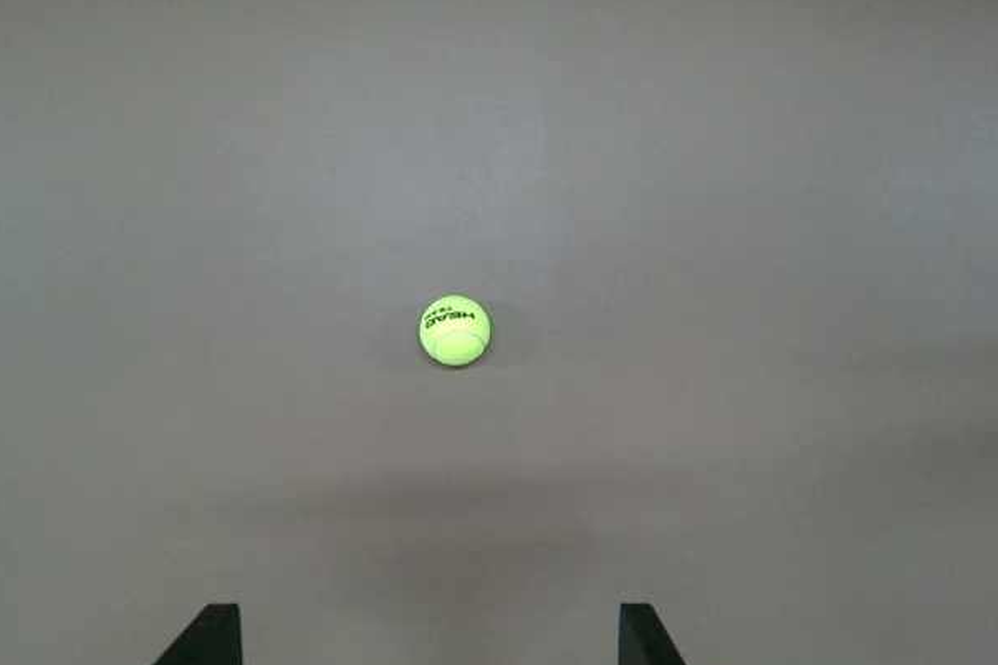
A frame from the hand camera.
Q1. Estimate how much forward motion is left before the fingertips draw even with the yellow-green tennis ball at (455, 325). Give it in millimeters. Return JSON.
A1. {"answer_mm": 429}

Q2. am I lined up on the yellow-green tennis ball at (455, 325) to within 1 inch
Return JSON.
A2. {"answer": false}

